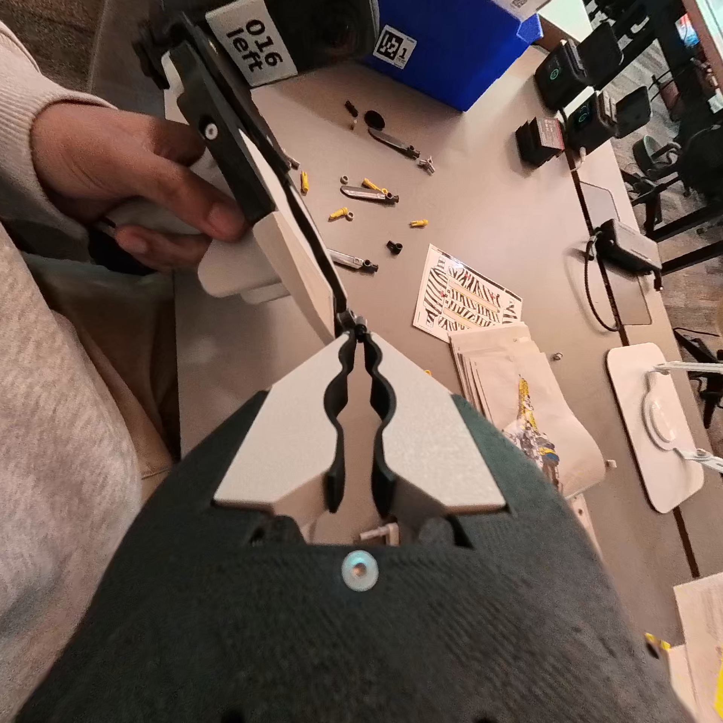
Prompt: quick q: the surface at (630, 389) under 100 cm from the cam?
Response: Yes.

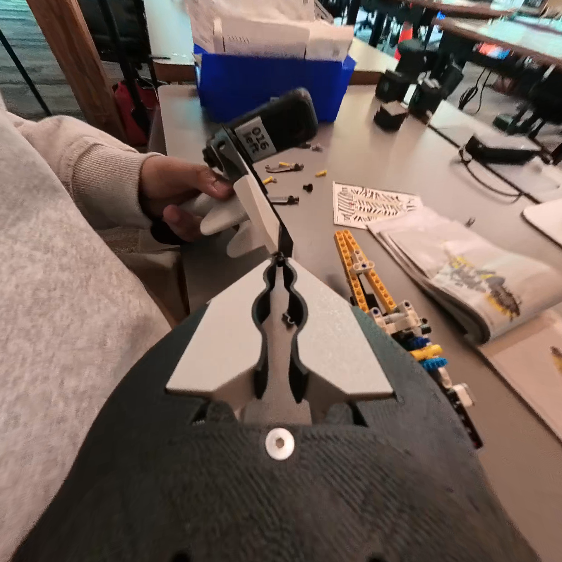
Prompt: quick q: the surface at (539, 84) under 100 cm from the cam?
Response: No.

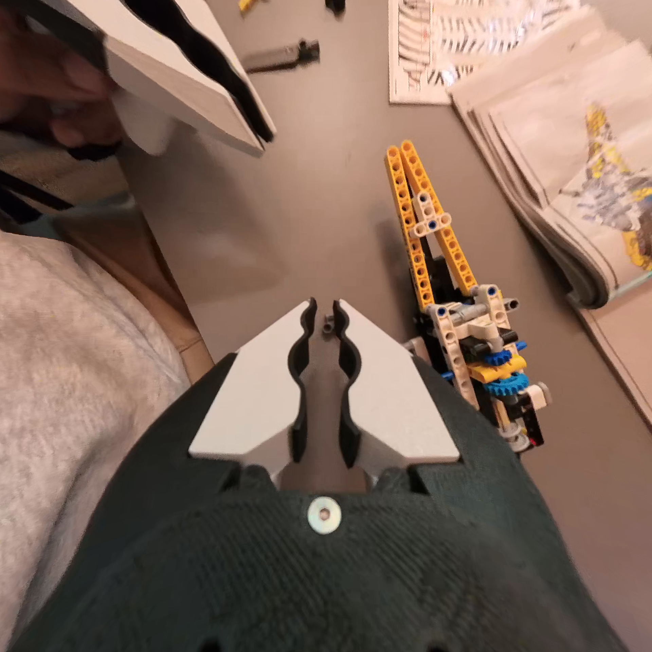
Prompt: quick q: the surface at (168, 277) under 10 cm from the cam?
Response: No.

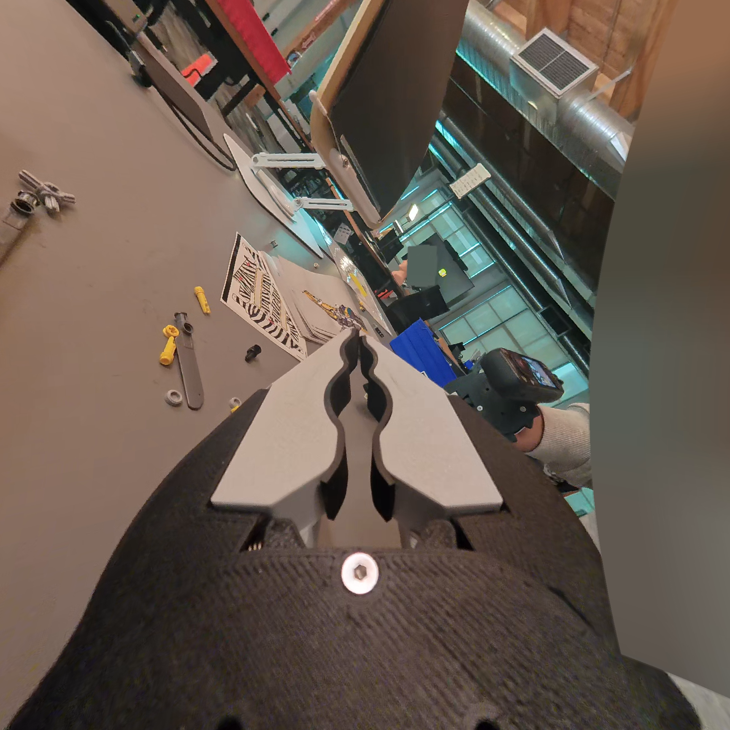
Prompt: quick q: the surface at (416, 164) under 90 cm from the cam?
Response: Yes.

